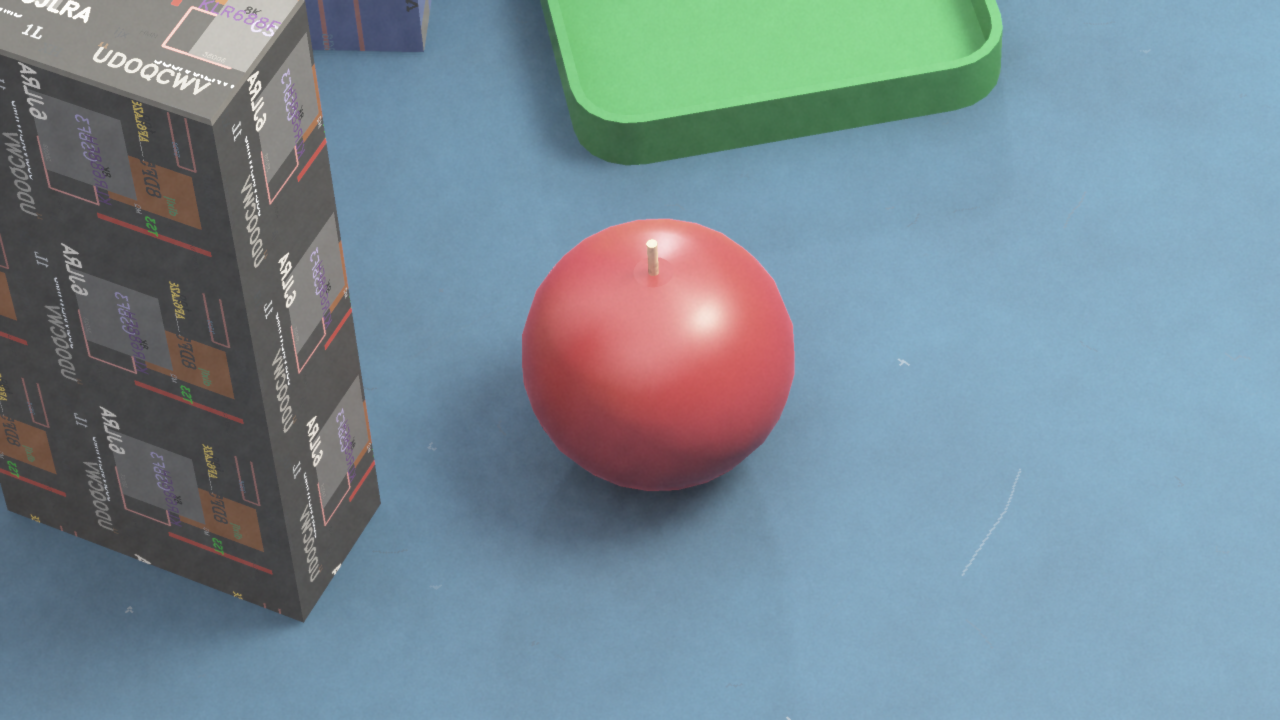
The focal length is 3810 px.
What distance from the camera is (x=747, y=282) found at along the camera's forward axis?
90.4cm

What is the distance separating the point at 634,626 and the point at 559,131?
0.535 feet

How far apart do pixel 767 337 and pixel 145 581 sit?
0.532ft

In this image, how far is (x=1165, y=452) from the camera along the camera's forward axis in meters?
0.935

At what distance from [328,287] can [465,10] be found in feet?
0.654

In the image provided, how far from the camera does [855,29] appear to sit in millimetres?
1027

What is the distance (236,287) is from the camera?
2.682 feet

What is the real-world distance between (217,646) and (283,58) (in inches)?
6.83

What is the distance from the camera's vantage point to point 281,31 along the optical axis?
79.4cm

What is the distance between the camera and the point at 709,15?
1.032 meters

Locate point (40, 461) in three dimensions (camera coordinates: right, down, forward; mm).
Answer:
(-143, 24, 911)

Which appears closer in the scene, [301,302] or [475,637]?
[301,302]

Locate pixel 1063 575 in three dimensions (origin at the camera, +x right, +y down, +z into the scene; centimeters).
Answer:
(10.1, 5.2, 91.2)

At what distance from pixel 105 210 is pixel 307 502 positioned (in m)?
0.103

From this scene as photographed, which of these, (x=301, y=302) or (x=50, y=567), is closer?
(x=301, y=302)

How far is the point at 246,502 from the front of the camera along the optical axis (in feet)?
2.894

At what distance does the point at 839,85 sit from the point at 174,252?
0.782 feet

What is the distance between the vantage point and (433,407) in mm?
953

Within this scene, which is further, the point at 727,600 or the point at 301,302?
the point at 727,600

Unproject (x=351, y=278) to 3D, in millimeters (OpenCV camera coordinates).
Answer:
(-74, -21, 981)

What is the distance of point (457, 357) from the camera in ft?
3.160
